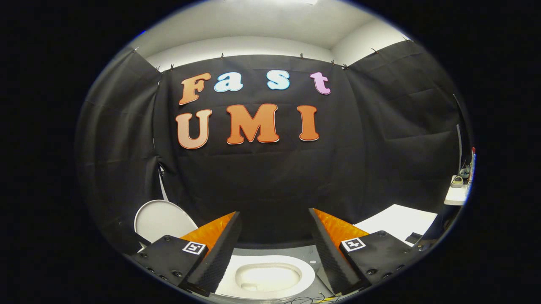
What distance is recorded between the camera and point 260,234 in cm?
110.4

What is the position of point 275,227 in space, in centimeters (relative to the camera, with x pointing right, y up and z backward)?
(1.3, -78.5, -109.3)

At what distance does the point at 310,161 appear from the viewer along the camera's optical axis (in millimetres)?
1039

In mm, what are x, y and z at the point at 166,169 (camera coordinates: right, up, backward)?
(-931, -152, -890)

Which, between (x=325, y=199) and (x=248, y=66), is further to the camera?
(x=325, y=199)

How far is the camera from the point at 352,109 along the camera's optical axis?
1044 millimetres

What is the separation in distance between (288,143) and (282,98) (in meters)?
0.406

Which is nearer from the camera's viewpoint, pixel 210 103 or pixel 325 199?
pixel 210 103

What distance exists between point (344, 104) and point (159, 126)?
1.623 m

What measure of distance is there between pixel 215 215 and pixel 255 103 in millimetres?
1172

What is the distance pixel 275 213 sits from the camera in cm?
106.6

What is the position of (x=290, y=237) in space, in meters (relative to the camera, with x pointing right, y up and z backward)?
(0.161, -0.981, -1.130)

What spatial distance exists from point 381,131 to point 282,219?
123.0cm

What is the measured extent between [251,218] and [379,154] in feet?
4.240

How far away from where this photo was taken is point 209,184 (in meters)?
0.985

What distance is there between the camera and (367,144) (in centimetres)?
104.2

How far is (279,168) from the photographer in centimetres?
101.6

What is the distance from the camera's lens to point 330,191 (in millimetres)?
1086

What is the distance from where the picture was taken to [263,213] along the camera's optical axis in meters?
1.058

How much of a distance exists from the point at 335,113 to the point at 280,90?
0.514 metres
